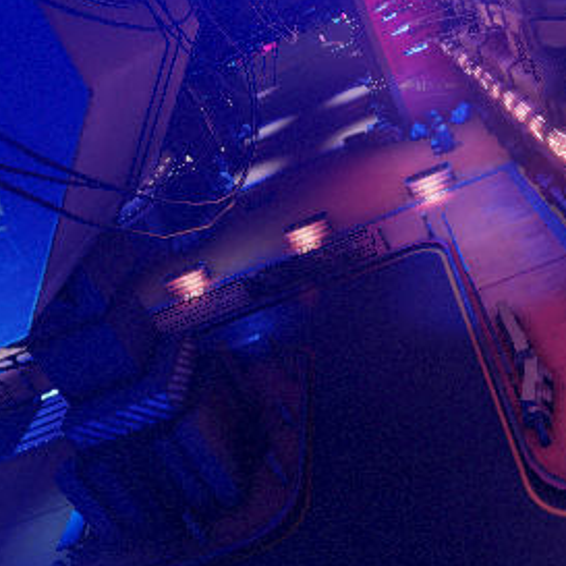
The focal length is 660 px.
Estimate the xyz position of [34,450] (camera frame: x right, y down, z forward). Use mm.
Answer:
(-8760, 5921, 26016)

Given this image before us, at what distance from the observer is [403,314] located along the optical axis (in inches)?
881

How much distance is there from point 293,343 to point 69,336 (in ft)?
30.0

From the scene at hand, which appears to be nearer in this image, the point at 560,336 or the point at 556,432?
the point at 556,432

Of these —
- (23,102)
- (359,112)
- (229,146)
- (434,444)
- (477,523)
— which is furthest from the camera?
(229,146)

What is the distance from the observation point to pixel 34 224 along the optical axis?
39.7ft

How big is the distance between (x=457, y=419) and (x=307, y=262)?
1188 cm

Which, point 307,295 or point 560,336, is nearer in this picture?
point 560,336

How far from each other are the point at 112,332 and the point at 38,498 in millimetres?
9123

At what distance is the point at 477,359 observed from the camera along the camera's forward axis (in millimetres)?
18521

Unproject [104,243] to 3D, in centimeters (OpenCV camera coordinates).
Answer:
(-429, -106, 1710)

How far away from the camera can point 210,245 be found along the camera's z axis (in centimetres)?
3696

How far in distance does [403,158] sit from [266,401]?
60.7ft

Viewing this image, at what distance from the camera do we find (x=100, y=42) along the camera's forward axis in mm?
12233

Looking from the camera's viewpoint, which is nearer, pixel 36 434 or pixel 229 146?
pixel 36 434

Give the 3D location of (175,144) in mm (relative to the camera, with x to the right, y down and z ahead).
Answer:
(-6372, -8670, 41253)

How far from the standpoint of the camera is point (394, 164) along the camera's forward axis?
34777 mm

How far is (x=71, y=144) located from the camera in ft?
37.3

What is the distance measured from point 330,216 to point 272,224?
3983 millimetres

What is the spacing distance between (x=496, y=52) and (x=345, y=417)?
1439 centimetres

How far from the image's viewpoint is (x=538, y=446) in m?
14.7

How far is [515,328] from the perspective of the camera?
673 inches

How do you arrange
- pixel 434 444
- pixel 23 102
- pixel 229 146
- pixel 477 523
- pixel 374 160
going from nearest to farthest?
pixel 23 102 → pixel 477 523 → pixel 434 444 → pixel 374 160 → pixel 229 146
